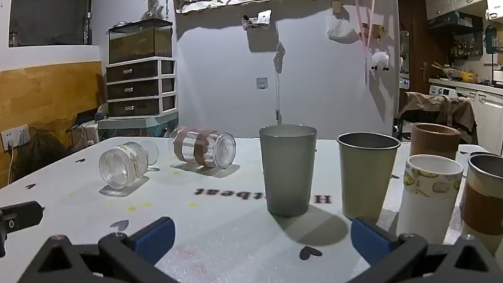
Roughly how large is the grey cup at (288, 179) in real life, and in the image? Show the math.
Real span ≈ 12.8 cm
Endpoints: (288, 124), (288, 216)
Span in pixels = 216 − 124 = 92 px
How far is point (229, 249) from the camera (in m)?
0.298
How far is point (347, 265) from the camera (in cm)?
26.2
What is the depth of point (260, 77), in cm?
133.7
